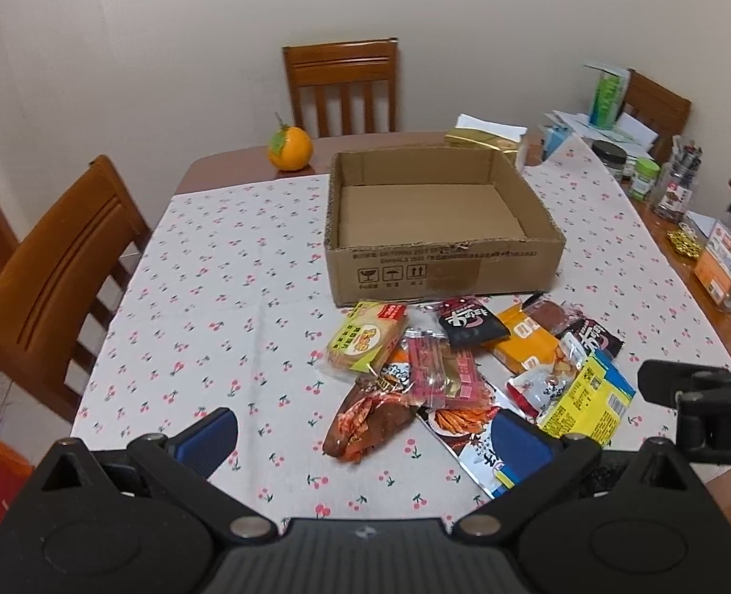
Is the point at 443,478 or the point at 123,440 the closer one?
the point at 443,478

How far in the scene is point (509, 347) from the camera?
343mm

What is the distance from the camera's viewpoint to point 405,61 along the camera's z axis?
1.206 meters

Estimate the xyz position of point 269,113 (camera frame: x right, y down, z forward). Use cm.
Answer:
(-35.2, -67.9, 130.0)

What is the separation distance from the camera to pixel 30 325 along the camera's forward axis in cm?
34.7

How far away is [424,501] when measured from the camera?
10.60 inches

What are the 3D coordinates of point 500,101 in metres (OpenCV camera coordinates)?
(0.522, -0.770, 1.324)

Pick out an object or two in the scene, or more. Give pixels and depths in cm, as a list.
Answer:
- red wrapper [364,423]: 30.4 cm
- yellow-green cracker pack [366,337]: 35.1 cm
- long yellow-blue pack [586,402]: 29.9 cm
- black packet [468,321]: 35.4 cm
- orange packet [524,342]: 34.1 cm
- empty open cardboard box [443,277]: 39.3 cm

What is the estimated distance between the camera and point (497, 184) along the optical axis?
56.1 cm

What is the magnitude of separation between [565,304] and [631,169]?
18.17 inches

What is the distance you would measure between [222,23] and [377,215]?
1.098 m

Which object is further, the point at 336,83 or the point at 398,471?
the point at 336,83

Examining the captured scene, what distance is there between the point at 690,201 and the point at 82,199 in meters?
1.010

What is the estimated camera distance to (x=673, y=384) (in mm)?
115

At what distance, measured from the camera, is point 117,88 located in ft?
3.615

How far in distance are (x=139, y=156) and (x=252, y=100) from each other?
53.1 centimetres

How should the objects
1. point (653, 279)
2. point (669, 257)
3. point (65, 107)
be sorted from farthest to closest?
1. point (65, 107)
2. point (669, 257)
3. point (653, 279)

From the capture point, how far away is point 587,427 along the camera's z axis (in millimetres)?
283
